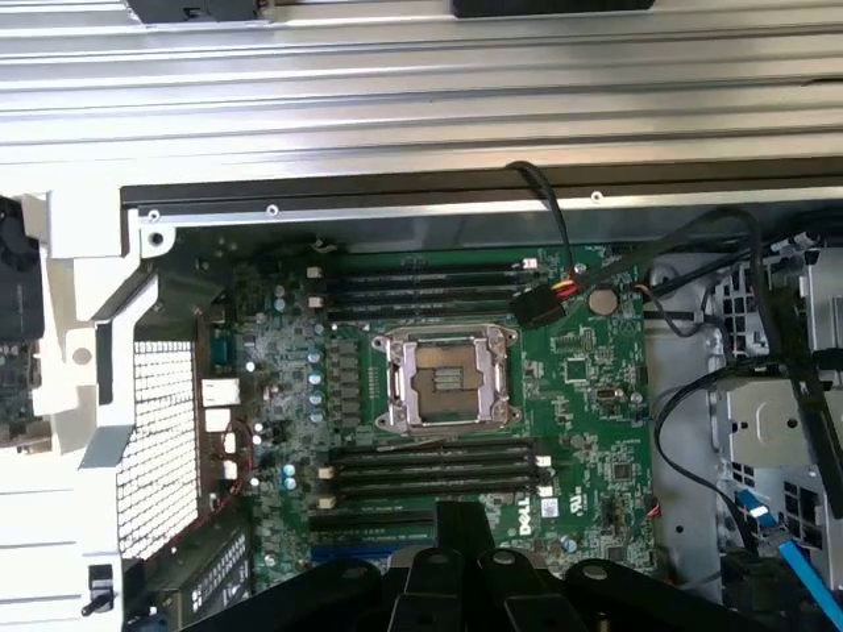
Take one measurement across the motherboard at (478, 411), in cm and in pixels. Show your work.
Real span ~ 28.4 cm
Edge pixels: (249, 422), (648, 403)
Span in the image = sqrt((648 - 249)**2 + (422 - 403)**2) = 399 px
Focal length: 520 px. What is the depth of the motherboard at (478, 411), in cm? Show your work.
Depth = focal length * real span / span in the image = 520 * 28.4 / 399 = 37.0 cm
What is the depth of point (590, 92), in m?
0.397
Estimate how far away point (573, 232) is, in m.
0.315
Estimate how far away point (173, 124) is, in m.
0.391
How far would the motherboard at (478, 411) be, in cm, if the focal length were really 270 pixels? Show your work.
Depth = focal length * real span / span in the image = 270 * 28.4 / 399 = 19.2 cm
